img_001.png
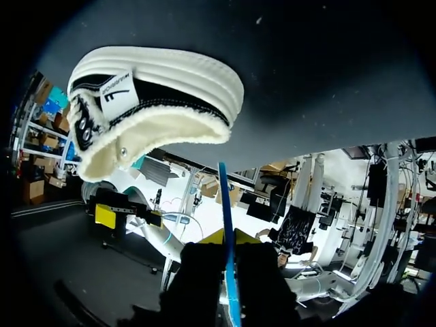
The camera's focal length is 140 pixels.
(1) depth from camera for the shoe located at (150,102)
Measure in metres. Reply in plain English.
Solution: The shoe located at (150,102) lies at roughly 0.08 meters from the camera.
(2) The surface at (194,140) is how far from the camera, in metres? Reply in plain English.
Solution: The surface at (194,140) lies at roughly 0.14 meters from the camera.
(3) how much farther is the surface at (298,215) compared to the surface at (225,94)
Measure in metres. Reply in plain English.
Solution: The depth of the surface at (298,215) minus the depth of the surface at (225,94) comes out to 1.54 meters.
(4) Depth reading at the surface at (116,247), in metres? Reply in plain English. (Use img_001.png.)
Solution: The depth of the surface at (116,247) is 2.38 meters.
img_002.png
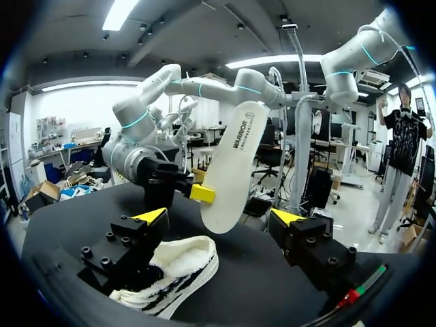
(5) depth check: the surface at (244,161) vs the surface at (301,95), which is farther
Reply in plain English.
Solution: Comparing how far the surface at (244,161) and the surface at (301,95) are from the camera, the farther is the surface at (301,95).
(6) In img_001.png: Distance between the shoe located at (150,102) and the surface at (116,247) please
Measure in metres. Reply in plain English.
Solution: The actual distance between the shoe located at (150,102) and the surface at (116,247) is close to 3.99 meters.
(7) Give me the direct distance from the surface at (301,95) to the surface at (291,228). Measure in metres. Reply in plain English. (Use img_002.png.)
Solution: The real-world distance between the surface at (301,95) and the surface at (291,228) is approximately 0.96 meters.
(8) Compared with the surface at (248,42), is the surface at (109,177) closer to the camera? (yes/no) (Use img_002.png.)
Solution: yes
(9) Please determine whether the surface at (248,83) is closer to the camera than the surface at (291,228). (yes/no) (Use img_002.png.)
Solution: no
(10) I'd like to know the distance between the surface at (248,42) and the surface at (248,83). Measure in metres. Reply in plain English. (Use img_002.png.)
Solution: The direct distance between the surface at (248,42) and the surface at (248,83) works out to 3.77 meters.
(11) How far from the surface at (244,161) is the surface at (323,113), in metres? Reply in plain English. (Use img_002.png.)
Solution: Taking depth into account, the surface at (323,113) and the surface at (244,161) are 0.90 meters apart.
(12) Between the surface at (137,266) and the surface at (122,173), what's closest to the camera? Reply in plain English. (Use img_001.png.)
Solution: Between the surface at (137,266) and the surface at (122,173), the one closer to the camera is the surface at (137,266).
